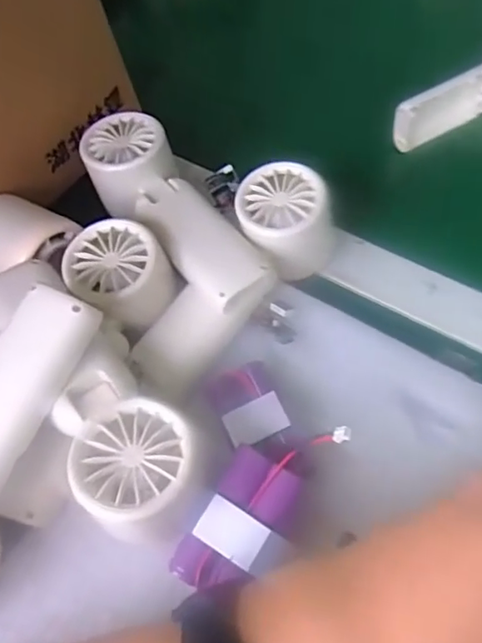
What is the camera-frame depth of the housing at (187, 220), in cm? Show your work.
Edges: (96, 121), (234, 297)
Real size parallel to the image plane ≈ 13.9 cm
Size in pixels = √((234 - 96)² + (297 - 121)²) = 224 px
Focal length ≈ 560 px
Distance = focal length × real size / size in pixels = 560 × 13.9 / 224 = 34.8 cm
